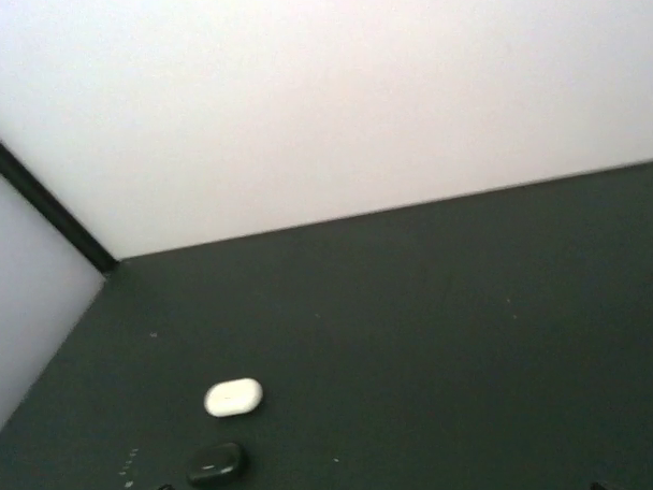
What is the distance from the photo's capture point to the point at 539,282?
0.503 meters

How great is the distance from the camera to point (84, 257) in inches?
36.93

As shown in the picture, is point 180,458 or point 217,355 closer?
point 180,458

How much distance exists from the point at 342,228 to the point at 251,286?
161mm

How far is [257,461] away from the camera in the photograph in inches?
18.99

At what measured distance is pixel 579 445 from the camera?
36.9 centimetres

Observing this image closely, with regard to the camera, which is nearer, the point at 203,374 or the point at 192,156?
the point at 203,374

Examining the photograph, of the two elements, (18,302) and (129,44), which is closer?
(129,44)

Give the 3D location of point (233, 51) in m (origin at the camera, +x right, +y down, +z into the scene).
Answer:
(-0.116, -0.247, 0.607)

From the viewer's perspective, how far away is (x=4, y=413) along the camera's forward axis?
2.516 feet

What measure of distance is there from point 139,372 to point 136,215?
30.9 centimetres

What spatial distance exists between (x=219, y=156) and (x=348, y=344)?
14.30 inches

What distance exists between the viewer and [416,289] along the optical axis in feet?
1.865

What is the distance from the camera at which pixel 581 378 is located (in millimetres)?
408

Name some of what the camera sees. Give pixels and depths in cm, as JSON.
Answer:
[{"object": "white case", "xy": [234, 398], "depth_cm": 52.8}, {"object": "black case", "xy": [215, 463], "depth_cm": 48.4}]

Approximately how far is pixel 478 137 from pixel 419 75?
11.9cm

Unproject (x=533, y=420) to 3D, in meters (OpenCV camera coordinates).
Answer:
(0.186, 0.158, 0.399)

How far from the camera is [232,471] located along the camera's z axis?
472 millimetres
